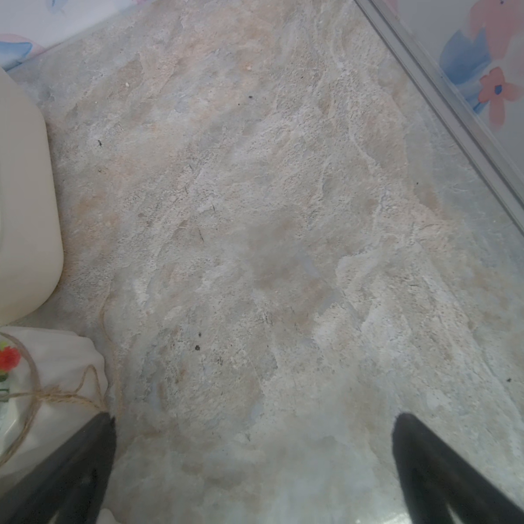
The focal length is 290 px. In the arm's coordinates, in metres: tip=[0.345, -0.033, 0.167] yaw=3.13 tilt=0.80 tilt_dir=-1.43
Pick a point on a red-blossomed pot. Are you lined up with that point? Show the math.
Red-blossomed pot: pixel (62, 351)
Where the gripper would land if lowered straight down: (290, 393)
Error right in the picture ≈ -0.173 m
Error up in the picture ≈ 0.028 m
Picture right, in the arm's axes = (cos(yaw), sin(yaw)) = (cos(3.13), sin(3.13)) = (-1.000, 0.012)
Picture up, in the arm's axes = (-sin(yaw), cos(yaw)) = (-0.012, -1.000)
Move = error right × picture right + error up × picture up = -0.173 × (-1.000, 0.012) + 0.028 × (-0.012, -1.000) = (0.173, -0.030) m
Goal = tip + move = (0.345, -0.033) + (0.173, -0.030) = (0.518, -0.063) m
Length of the move = √(0.173² + (-0.030)²) = 0.176 m
Lined up (within 0.02 m)? 0.176 ≥ 0.02, so no
